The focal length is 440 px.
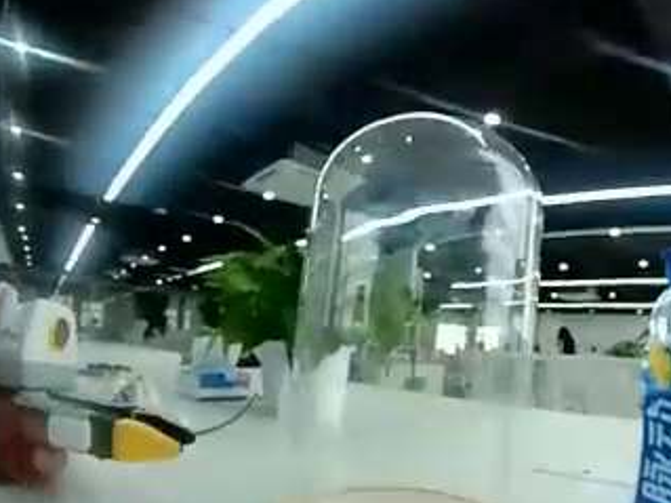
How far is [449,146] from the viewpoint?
0.25m

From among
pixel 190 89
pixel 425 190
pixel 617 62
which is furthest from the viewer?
pixel 190 89

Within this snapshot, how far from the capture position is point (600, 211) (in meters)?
4.07

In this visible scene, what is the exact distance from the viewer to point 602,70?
249.3cm

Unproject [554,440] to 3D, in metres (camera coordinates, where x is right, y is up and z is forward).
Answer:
(0.353, -0.310, 0.619)

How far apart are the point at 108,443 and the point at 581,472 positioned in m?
0.49

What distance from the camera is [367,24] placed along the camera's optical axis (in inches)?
106.20

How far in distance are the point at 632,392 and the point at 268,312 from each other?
976mm

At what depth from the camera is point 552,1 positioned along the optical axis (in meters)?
2.15

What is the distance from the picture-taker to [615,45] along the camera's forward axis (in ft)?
7.44

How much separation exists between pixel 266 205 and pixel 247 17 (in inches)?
106.76

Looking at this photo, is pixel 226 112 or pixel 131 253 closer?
pixel 226 112

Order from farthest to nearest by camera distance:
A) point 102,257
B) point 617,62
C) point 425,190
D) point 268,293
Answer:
point 102,257 → point 617,62 → point 268,293 → point 425,190

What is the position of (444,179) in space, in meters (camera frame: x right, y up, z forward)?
(0.060, 0.041, 0.245)

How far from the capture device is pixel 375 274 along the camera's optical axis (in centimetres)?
24.7

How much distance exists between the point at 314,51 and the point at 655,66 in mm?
2342

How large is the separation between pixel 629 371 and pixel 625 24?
228.9 centimetres

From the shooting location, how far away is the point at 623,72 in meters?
2.44

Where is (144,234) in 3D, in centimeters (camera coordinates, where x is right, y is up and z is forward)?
(-252.1, 31.5, 545.7)

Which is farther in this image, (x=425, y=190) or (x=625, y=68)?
(x=625, y=68)

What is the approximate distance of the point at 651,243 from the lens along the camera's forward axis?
4.20 m

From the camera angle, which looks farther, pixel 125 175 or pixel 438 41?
pixel 125 175

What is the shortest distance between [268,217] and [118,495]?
517.2cm
